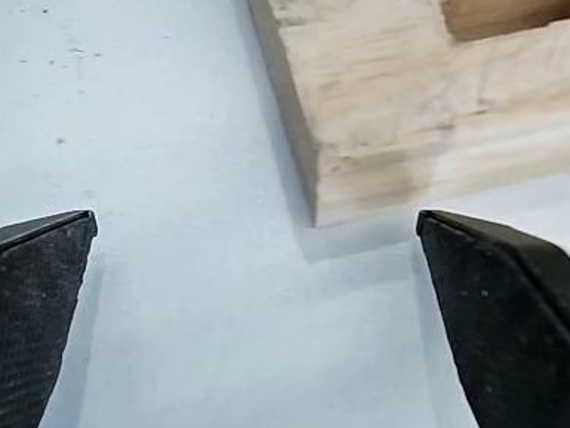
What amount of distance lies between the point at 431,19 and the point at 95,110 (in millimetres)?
92

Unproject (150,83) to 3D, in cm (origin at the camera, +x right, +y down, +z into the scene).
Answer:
(-4.0, -3.8, 12.9)

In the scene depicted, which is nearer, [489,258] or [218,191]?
[489,258]

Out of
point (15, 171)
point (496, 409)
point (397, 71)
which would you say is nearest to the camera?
point (496, 409)

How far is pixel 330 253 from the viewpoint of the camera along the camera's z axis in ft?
0.353

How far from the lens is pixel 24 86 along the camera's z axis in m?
0.130

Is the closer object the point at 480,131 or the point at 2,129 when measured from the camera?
the point at 480,131

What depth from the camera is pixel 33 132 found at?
0.123 meters

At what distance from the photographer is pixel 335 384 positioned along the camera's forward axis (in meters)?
0.097

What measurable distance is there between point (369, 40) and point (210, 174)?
0.050 meters

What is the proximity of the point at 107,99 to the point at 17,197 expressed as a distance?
37 millimetres

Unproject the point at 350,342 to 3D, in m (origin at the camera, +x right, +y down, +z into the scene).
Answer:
(0.014, 0.028, 0.100)

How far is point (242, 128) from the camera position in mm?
122

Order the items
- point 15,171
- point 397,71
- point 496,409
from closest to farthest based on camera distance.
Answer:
point 496,409
point 397,71
point 15,171

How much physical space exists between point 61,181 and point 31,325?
2.11 inches

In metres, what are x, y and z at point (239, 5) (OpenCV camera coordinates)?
(-0.015, -0.067, 0.141)

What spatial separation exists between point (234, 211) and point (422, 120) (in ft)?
0.160

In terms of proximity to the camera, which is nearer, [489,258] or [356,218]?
[489,258]

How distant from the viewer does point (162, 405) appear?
0.095m

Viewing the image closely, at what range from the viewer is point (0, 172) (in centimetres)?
11.8

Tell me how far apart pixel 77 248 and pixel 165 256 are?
0.024m

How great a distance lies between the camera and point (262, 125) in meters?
0.122

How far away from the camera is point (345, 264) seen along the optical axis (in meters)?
0.106
